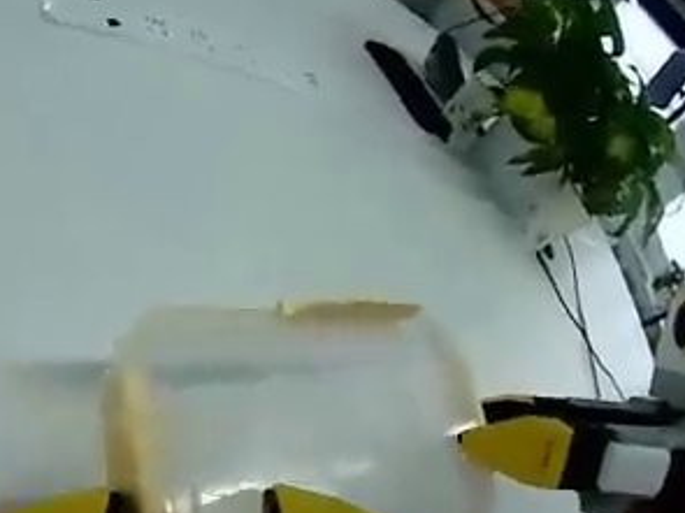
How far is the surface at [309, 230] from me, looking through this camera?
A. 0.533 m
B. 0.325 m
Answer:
B.
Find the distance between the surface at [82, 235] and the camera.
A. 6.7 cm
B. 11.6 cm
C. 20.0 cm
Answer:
C.
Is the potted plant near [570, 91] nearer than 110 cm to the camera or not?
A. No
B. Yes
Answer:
B.
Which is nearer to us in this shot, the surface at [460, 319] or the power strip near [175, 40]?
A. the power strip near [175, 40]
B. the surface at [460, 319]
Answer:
A.
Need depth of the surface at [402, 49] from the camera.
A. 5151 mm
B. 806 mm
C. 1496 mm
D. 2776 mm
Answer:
B.
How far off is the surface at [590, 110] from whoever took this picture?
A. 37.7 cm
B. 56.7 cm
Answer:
B.
